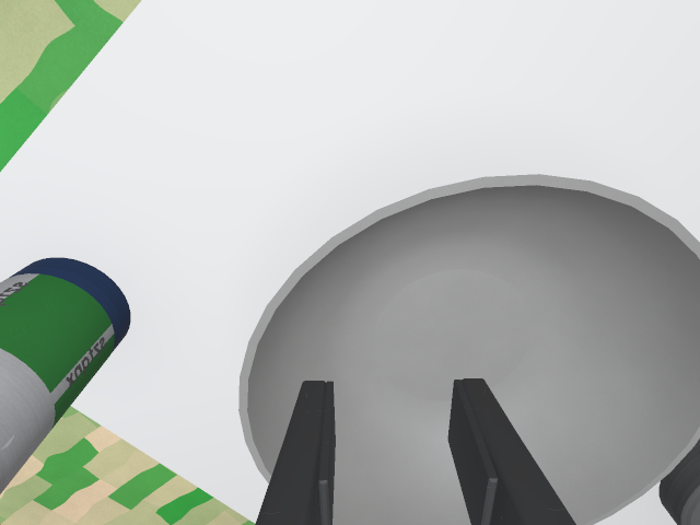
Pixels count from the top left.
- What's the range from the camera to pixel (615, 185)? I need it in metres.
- about 0.163 metres
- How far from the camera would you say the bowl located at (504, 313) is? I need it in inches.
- about 7.2 inches
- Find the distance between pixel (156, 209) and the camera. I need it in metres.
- about 0.162 metres
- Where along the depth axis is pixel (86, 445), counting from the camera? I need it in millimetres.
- about 216 millimetres
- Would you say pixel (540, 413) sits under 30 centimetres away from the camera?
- yep
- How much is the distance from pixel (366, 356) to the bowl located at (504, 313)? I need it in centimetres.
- about 6.4 centimetres
